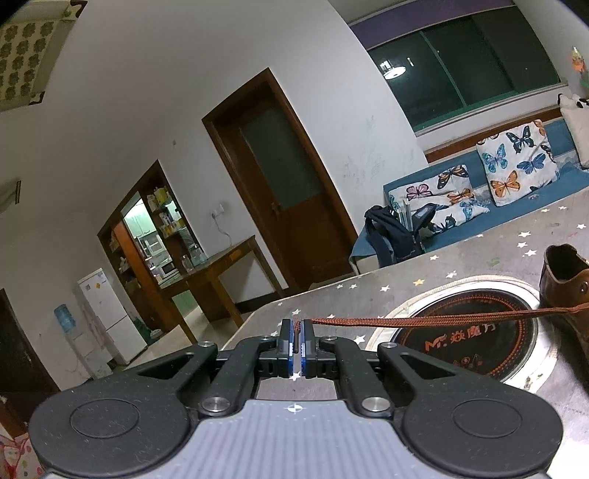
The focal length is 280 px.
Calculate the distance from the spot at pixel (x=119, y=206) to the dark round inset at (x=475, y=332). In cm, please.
~419 centimeters

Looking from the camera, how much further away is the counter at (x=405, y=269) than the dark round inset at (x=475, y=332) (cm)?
~29 centimeters

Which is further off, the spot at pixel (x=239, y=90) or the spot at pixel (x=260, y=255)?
The spot at pixel (x=260, y=255)

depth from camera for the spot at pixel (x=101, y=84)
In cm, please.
~159 centimeters

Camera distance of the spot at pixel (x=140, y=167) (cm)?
~287 centimeters

